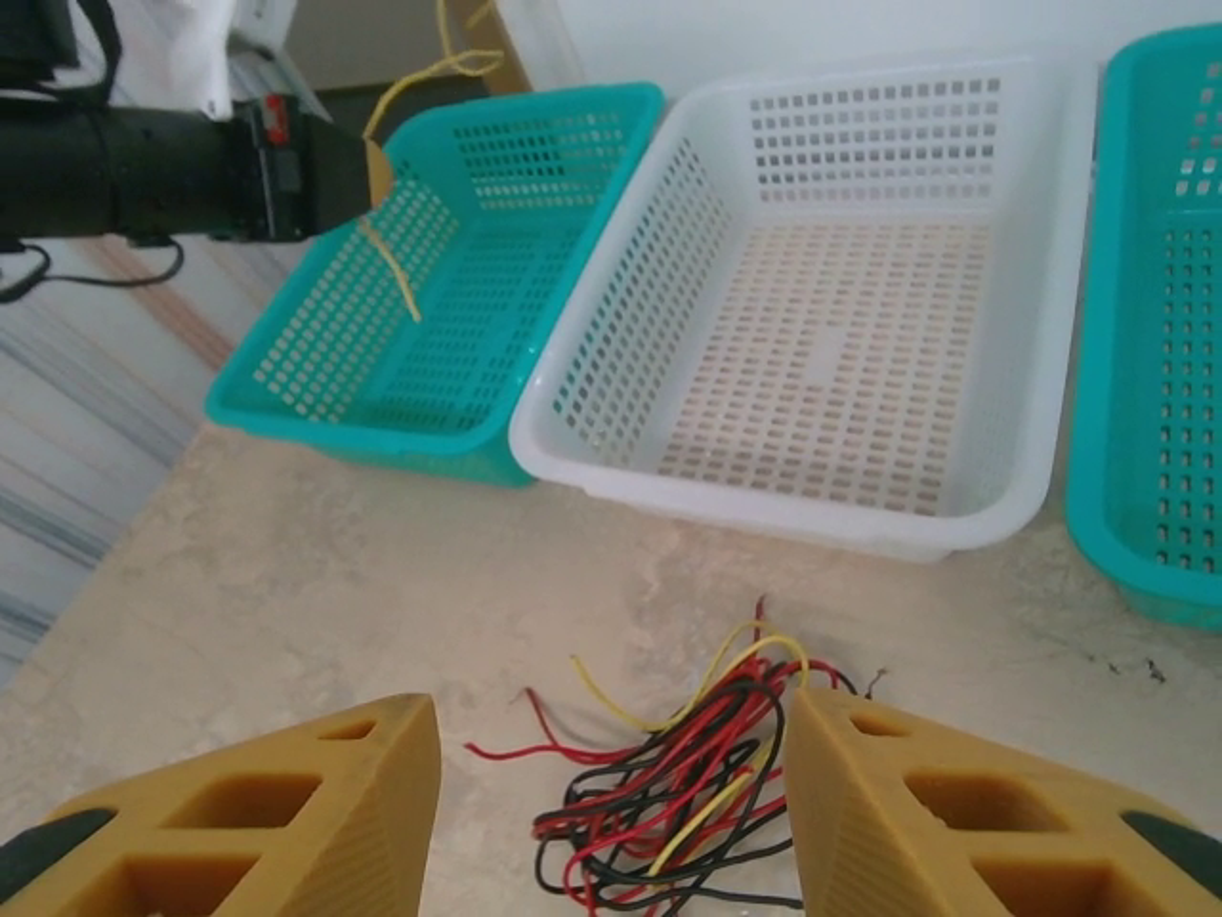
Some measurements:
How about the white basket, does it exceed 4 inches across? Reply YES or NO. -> YES
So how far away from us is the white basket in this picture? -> 19.3 inches
